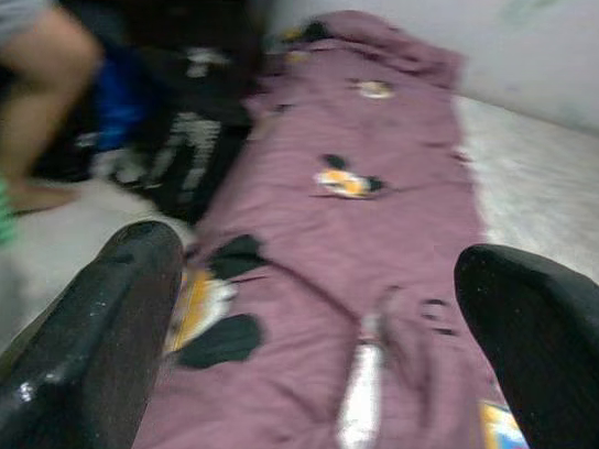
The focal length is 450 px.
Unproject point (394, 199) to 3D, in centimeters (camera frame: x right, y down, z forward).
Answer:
(16.7, -4.3, 79.3)

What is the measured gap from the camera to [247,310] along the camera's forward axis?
0.521 m

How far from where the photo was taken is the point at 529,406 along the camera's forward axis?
0.077 meters

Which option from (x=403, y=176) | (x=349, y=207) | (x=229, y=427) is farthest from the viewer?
(x=403, y=176)

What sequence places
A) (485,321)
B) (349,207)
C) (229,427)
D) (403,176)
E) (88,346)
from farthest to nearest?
(403,176), (349,207), (229,427), (485,321), (88,346)

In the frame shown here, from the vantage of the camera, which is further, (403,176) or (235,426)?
(403,176)

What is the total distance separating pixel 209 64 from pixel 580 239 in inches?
35.82

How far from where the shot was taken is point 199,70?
111.1 centimetres

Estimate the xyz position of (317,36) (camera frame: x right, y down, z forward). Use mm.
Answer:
(52, -539, 1292)

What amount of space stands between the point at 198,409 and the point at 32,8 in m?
0.809

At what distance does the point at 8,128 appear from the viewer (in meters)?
0.919

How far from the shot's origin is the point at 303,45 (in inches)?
50.23

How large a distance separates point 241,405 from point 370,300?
222 millimetres

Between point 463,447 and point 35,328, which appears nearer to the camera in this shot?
point 35,328

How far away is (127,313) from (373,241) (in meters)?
0.622

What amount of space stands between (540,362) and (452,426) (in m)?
0.391

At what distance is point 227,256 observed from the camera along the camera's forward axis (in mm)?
602

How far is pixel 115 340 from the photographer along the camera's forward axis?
0.210ft

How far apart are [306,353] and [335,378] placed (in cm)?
4.3

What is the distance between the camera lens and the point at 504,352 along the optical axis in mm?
85

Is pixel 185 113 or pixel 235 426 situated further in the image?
pixel 185 113

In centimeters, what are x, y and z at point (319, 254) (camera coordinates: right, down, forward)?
(2.8, 4.2, 61.4)

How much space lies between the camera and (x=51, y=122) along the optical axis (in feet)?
3.086
